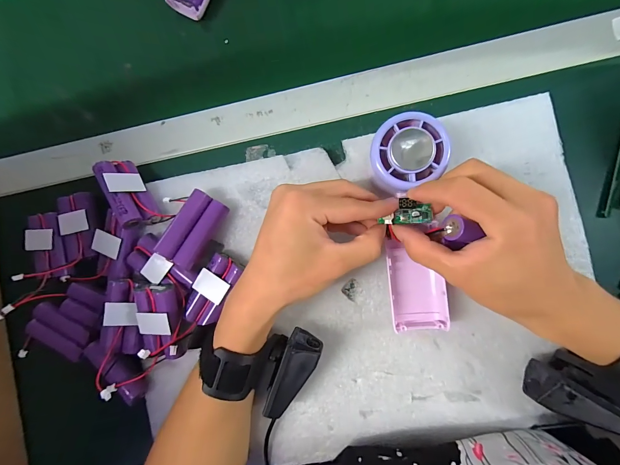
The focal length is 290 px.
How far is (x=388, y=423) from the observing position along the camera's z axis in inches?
9.79

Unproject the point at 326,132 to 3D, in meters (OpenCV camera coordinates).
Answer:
(0.016, -0.097, 0.284)

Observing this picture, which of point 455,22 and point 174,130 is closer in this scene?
point 174,130

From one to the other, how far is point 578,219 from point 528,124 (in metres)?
0.088

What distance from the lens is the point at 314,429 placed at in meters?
0.258

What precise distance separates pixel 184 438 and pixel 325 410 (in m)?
0.115

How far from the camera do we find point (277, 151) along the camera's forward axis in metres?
0.287

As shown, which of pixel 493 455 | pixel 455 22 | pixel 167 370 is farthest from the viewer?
pixel 455 22

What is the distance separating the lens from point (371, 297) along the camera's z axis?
0.263m

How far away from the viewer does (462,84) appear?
26.6 centimetres

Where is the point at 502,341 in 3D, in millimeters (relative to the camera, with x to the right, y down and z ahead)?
(161, 91, 245)

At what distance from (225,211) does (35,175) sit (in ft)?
0.987

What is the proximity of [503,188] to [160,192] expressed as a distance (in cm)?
28.6

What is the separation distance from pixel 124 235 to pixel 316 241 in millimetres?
196

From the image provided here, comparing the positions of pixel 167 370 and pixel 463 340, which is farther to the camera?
pixel 167 370

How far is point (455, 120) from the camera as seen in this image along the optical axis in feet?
0.838

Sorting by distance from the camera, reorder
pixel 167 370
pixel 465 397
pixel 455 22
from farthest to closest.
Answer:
pixel 455 22, pixel 167 370, pixel 465 397

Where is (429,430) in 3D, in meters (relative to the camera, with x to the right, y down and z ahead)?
(0.100, 0.166, 0.245)

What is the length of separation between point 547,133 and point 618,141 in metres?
0.062

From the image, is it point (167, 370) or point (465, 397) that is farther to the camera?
point (167, 370)

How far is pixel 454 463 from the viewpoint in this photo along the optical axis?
20.7 cm

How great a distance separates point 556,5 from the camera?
22.67 inches

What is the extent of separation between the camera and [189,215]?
260 mm
